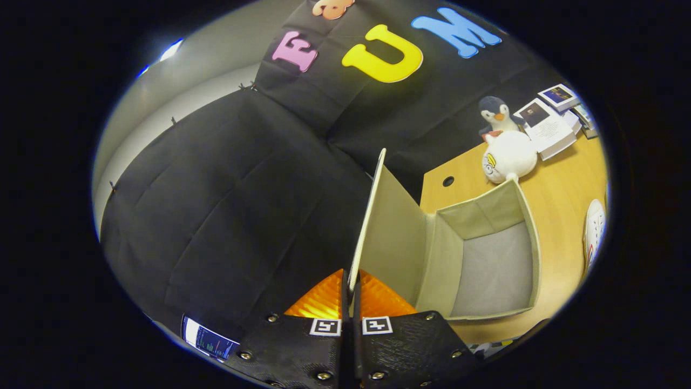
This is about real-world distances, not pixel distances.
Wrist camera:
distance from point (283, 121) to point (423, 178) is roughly 87 cm
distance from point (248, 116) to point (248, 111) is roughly 6 cm
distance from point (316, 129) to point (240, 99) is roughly 57 cm
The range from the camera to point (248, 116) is 76 cm.
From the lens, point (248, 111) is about 77 cm away.
